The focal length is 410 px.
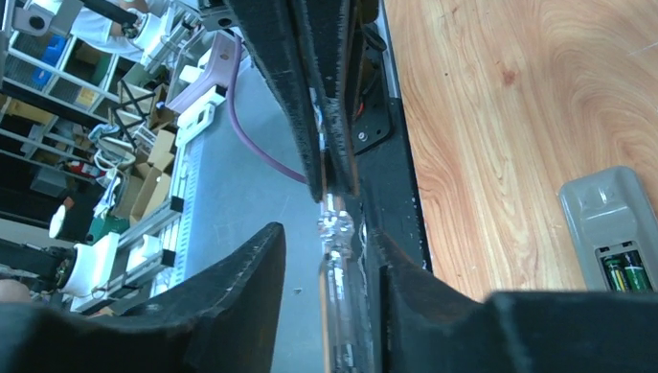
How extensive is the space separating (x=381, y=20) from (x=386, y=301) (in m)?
0.531

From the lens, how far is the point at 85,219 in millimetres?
3848

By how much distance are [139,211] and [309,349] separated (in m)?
2.828

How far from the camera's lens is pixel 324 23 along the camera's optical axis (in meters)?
0.130

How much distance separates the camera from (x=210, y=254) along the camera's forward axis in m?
0.665

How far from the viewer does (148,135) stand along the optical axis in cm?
307.4

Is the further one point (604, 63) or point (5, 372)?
point (604, 63)

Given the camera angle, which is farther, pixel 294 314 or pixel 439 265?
pixel 294 314

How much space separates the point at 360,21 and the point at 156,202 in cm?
292.6

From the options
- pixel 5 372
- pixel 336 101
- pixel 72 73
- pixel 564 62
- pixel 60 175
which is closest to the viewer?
pixel 5 372

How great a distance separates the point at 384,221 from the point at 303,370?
17.8cm

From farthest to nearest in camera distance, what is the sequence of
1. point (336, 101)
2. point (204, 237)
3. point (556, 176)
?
point (204, 237)
point (556, 176)
point (336, 101)

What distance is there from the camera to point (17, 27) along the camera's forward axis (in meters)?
0.733

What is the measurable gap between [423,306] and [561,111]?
0.318 metres

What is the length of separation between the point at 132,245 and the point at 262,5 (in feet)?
3.032

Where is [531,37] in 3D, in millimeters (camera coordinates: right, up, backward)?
(188, 138, -374)

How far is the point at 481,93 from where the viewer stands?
0.393 m

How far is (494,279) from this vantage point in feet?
1.051

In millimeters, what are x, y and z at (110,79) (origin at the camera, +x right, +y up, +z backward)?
(-1965, 967, -3728)

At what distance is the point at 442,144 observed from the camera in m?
0.405

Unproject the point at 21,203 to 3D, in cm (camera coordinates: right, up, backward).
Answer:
(-328.0, -18.4, -444.1)

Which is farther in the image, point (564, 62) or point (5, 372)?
point (564, 62)

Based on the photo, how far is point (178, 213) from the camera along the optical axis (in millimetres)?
802
